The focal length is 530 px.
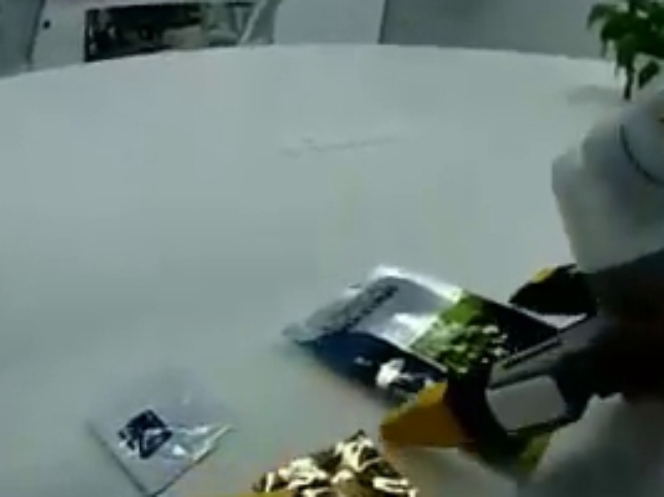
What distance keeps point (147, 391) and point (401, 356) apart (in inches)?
5.81

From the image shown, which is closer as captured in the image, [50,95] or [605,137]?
[605,137]

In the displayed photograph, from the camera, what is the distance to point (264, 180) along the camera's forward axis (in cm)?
50.4

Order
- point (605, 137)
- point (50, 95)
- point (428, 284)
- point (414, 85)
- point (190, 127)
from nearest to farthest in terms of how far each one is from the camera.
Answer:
point (605, 137)
point (428, 284)
point (190, 127)
point (50, 95)
point (414, 85)

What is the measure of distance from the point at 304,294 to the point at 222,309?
0.057 m

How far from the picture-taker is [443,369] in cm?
29.3

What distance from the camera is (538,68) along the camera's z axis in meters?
1.236

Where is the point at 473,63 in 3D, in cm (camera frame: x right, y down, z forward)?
(32.3, -44.7, 117.8)

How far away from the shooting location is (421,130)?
0.667 metres

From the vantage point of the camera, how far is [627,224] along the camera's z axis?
169 mm

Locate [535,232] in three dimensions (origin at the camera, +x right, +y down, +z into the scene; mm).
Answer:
(182, -15, 447)

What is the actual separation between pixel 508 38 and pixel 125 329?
317.3 cm

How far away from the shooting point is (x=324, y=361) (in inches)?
11.77

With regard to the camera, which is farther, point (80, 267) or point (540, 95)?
point (540, 95)

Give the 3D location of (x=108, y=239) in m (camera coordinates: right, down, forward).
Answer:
(-0.183, -0.006, 0.398)

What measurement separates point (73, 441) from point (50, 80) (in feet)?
2.614

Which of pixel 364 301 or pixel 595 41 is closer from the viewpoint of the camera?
pixel 364 301

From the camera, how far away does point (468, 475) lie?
0.231m

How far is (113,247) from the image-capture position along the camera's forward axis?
15.34 inches

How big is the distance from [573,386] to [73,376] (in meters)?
0.264

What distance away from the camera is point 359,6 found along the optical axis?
293.8 centimetres

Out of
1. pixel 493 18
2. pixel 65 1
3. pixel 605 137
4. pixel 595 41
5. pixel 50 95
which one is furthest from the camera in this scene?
pixel 493 18

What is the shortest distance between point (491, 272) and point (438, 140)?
0.985 ft
